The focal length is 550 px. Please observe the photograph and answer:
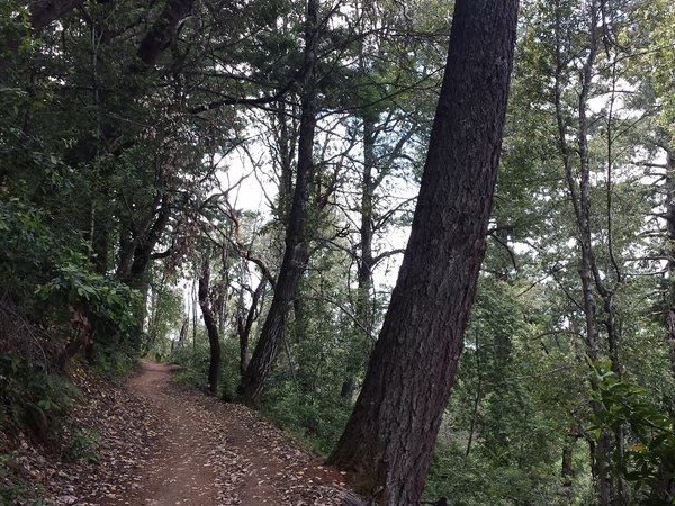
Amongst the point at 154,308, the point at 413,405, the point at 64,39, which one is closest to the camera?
the point at 413,405

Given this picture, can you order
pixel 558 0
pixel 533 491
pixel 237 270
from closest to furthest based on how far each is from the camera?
pixel 558 0 < pixel 533 491 < pixel 237 270

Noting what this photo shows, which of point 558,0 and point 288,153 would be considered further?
point 288,153

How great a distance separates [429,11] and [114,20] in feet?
21.2

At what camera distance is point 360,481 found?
4.57 metres

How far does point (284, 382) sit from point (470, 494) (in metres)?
5.34

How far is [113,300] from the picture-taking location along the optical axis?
4.72 metres

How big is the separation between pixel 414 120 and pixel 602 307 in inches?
240

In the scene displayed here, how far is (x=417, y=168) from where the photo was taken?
48.1 ft

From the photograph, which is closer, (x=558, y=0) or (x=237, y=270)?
(x=558, y=0)

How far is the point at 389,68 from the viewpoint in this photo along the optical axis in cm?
1223

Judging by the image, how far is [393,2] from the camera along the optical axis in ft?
33.4

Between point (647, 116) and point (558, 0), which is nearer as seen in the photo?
point (558, 0)

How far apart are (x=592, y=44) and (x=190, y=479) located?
373 inches

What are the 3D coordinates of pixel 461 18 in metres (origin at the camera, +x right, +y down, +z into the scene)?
(1.15, -2.16, 5.01)

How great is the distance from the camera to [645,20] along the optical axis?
9575mm

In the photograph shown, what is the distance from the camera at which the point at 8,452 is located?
5495mm

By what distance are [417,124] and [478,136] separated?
9.17 meters

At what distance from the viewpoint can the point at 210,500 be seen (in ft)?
19.3

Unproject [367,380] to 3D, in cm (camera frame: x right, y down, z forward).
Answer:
(26, 110, 473)

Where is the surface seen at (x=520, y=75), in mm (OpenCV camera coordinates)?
(3434, -3325, 10176)

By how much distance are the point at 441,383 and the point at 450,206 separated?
1506 millimetres

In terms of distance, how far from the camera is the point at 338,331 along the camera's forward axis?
1399 centimetres
